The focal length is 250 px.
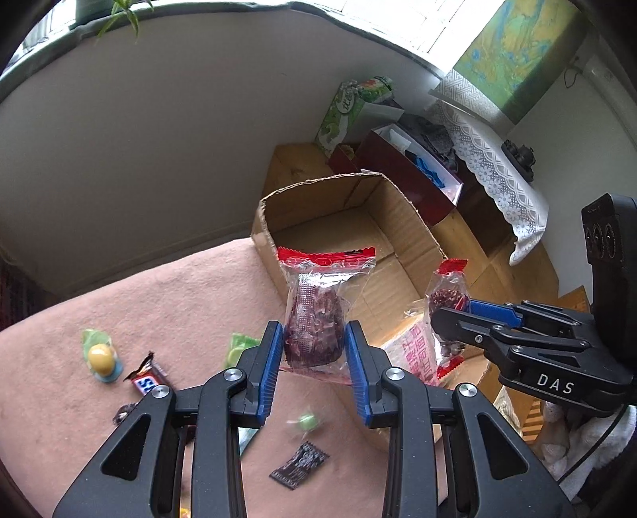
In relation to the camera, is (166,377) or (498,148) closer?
(166,377)

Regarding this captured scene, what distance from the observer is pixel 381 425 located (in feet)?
0.21

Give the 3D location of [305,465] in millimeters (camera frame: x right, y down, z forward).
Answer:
(-7, 176, 163)

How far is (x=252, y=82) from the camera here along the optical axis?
1.512ft

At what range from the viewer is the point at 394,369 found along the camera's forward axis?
3.13 inches

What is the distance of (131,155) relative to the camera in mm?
437

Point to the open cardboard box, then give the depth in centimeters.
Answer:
(402,207), 27.4 centimeters

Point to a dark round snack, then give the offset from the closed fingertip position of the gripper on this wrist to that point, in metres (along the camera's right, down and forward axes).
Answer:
(314, 330), offset (0.000, -0.004, -0.018)

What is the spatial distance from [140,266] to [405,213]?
3.298 feet

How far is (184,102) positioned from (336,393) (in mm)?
621

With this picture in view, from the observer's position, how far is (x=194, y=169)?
0.62 m

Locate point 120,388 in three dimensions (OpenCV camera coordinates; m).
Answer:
(-0.169, 0.108, 0.144)

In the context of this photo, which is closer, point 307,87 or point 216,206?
point 307,87

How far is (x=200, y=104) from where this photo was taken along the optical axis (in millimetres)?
444

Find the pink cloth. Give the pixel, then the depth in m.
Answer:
(159, 299), 0.192 m

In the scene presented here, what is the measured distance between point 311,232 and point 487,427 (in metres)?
0.25

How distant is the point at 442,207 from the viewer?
591 mm

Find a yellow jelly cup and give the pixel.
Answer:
(102, 356)

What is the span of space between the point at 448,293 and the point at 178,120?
2.061 ft

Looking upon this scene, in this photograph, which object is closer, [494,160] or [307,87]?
[307,87]

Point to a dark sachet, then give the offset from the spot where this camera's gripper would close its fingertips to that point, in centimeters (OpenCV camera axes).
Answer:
(298, 464), offset (-1.3, 13.9, 3.0)

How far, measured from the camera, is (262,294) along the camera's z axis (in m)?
0.23

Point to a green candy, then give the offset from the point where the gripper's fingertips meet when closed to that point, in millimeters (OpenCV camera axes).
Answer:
(306, 422), offset (-6, 102, 51)
